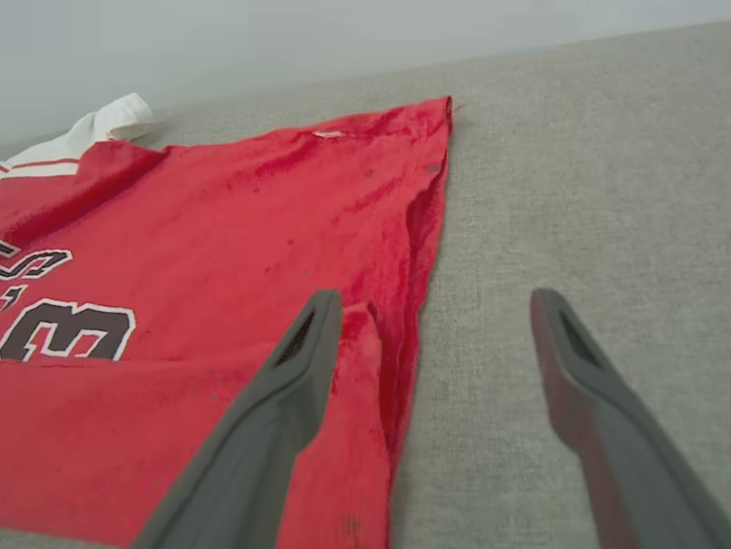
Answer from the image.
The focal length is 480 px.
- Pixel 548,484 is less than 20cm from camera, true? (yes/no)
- Yes
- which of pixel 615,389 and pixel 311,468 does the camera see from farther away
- Comparing pixel 311,468 and pixel 615,389, the more distant object is pixel 311,468.
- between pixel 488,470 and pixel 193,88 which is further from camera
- Looking at pixel 488,470 and pixel 193,88, the one further back is pixel 193,88.
